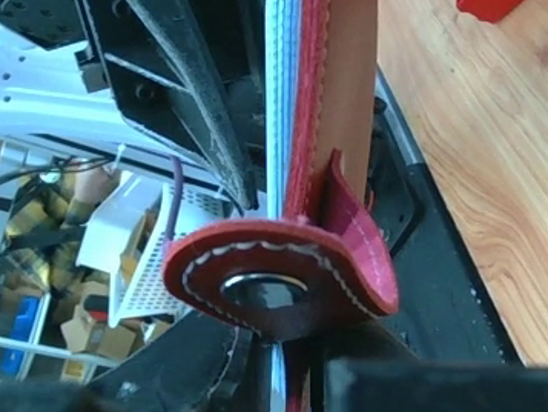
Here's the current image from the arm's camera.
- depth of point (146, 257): 930 millimeters
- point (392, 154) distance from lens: 509 millimeters
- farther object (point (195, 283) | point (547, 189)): point (547, 189)
